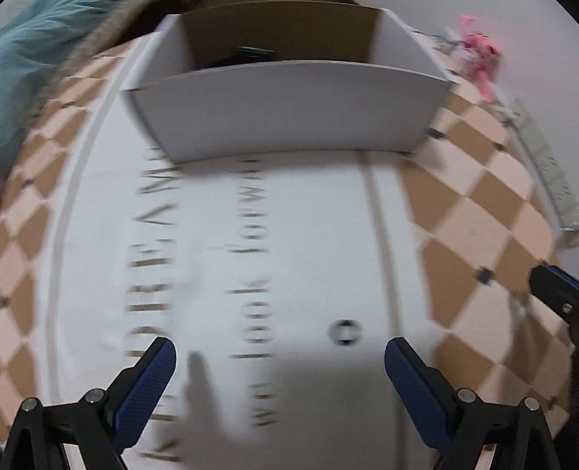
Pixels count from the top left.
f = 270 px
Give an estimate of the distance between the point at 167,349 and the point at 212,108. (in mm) 122 millimetres
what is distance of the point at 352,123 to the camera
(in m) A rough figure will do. 0.15 metres
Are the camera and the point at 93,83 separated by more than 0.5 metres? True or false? false
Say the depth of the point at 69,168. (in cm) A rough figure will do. 17 centimetres
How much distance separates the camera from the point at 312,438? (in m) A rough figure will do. 0.11 metres
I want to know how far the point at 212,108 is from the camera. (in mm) 129 millimetres
